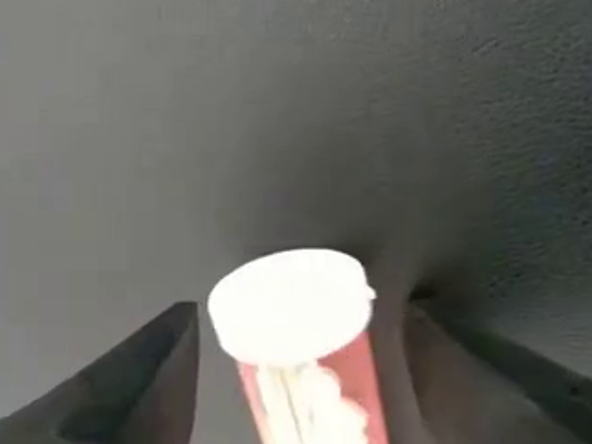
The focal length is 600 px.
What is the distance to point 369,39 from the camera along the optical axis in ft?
0.295

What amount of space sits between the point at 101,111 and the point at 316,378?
0.206 feet

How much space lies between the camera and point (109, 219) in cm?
11.8

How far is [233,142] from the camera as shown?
10.3cm

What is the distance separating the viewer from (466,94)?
89 mm

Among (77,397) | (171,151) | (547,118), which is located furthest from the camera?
(171,151)

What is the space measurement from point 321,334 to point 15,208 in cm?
7.8

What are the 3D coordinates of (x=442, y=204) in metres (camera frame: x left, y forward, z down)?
(-0.023, 0.096, -0.003)

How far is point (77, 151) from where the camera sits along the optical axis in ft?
0.372

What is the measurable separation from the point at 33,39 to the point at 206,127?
0.124 feet

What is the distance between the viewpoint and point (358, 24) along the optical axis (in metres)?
0.090

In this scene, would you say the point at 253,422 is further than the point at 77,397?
Yes

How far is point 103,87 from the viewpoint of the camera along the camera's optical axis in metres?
0.107

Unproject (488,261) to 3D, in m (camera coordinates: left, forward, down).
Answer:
(-0.030, 0.098, 0.006)

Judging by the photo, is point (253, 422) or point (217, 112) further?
point (253, 422)

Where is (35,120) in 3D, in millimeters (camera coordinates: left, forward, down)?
(52, 114, -20)

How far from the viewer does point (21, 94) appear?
0.369ft

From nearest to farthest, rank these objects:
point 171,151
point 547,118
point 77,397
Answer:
point 77,397 → point 547,118 → point 171,151

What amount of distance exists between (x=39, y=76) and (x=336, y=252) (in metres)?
0.065

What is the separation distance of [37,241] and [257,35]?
0.224ft

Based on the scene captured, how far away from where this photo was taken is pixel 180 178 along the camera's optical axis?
4.29 inches

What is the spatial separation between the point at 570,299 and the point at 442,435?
29 mm

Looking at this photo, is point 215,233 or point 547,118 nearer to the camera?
point 547,118
